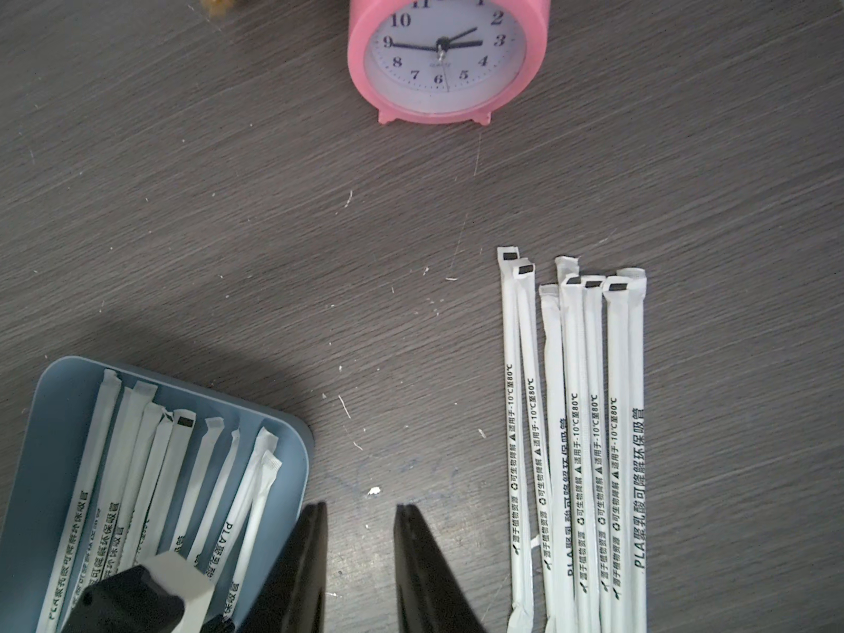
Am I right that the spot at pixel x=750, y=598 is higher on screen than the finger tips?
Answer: No.
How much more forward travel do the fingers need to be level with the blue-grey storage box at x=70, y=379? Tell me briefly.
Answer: Approximately 130 millimeters.
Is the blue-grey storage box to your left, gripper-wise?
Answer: yes
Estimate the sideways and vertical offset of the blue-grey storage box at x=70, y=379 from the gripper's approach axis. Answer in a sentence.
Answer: It's 202 millimeters to the left and 52 millimeters down in the gripper's frame.
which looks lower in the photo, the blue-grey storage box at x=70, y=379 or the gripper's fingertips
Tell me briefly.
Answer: In the photo, the gripper's fingertips appear lower than the blue-grey storage box at x=70, y=379.
